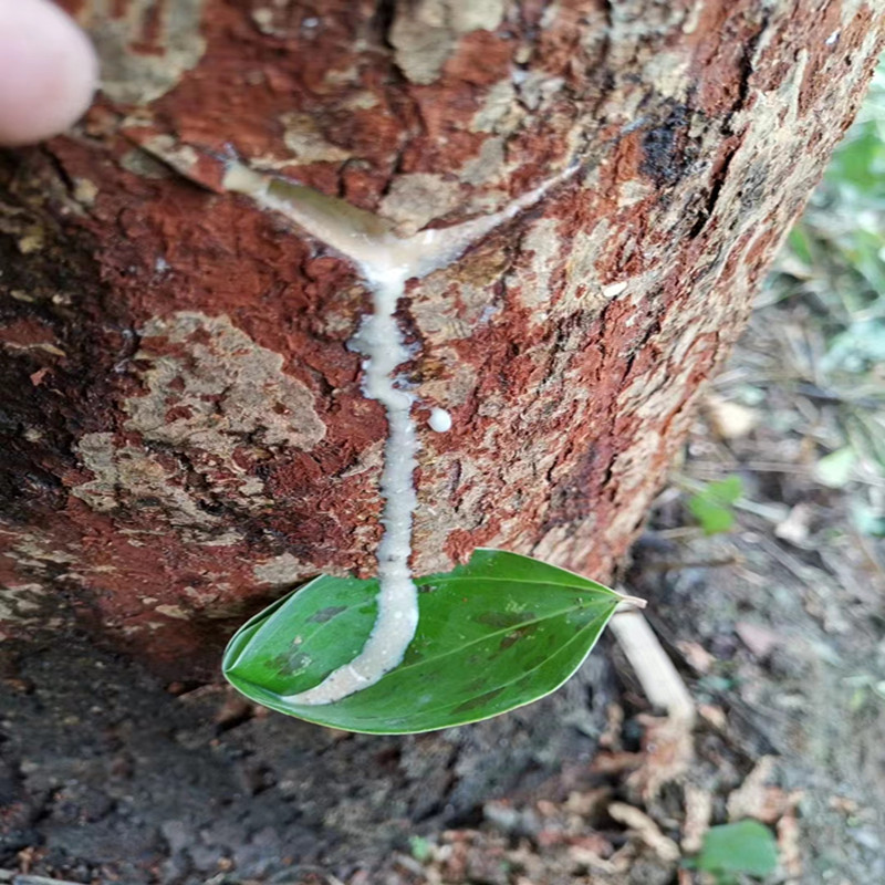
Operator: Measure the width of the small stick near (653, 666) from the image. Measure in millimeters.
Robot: 12 mm.
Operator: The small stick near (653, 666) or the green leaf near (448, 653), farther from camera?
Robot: The small stick.
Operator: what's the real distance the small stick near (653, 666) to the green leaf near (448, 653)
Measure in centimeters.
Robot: 17.1 cm.
